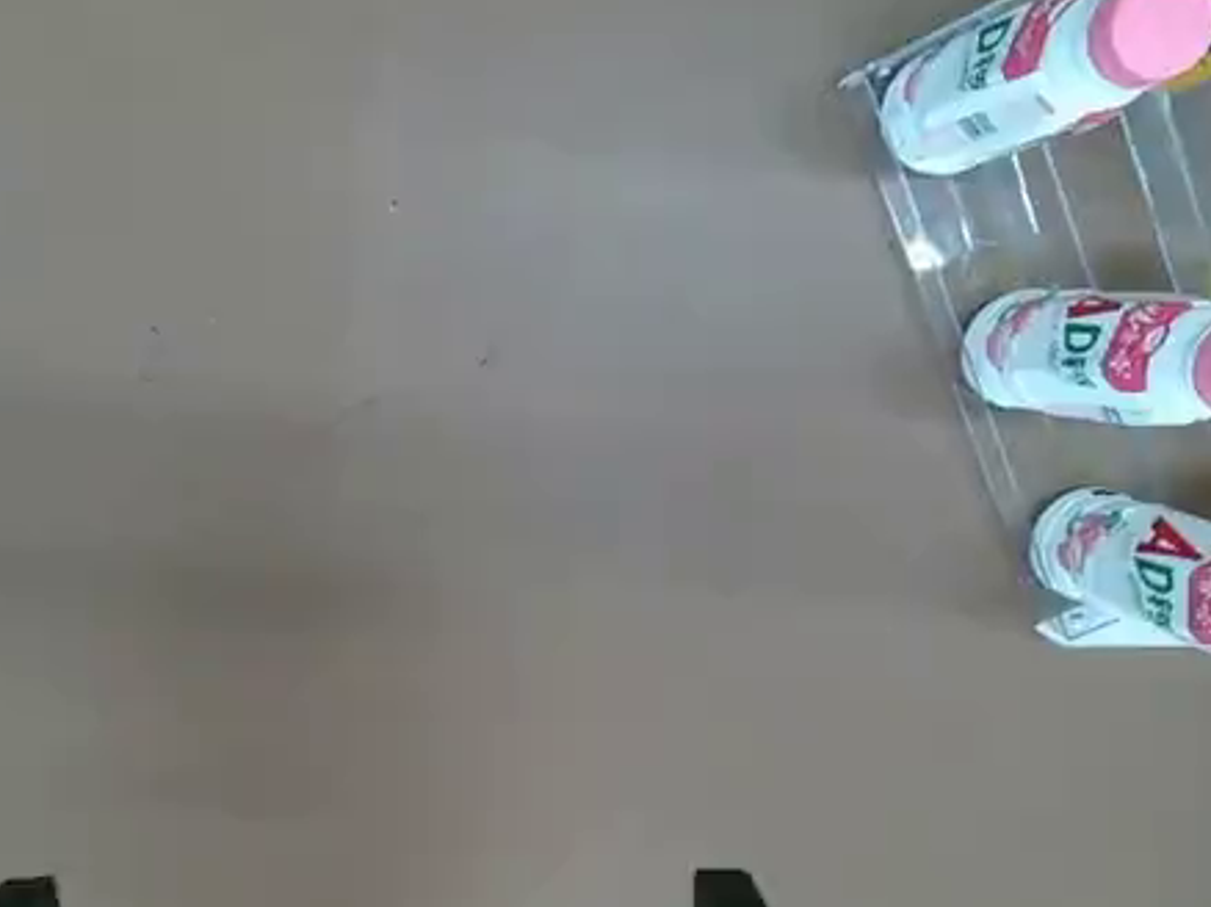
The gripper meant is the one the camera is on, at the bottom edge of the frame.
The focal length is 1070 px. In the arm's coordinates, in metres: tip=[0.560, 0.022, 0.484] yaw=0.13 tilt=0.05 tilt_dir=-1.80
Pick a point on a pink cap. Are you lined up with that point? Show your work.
Pink cap: at (1151, 29)
Where the gripper would land: (449, 464)
Offset right in the image ≈ 0.269 m
Offset up in the image ≈ 0.189 m
Image right, in the arm's axes = (cos(yaw), sin(yaw)) = (cos(0.13), sin(0.13)) = (0.992, 0.130)
Image up, in the arm's axes = (-sin(yaw), cos(yaw)) = (-0.130, 0.992)
Move = offset right × image right + offset up × image up = 0.269 × (0.992, 0.130) + 0.189 × (-0.130, 0.992) = (0.242, 0.222) m
New position = tip + move = (0.560, 0.022) + (0.242, 0.222) = (0.802, 0.244) m
Length of the move = √(0.242² + 0.222²) = 0.328 m
Lined up (within 0.02 m)? 0.328 ≥ 0.02, so no
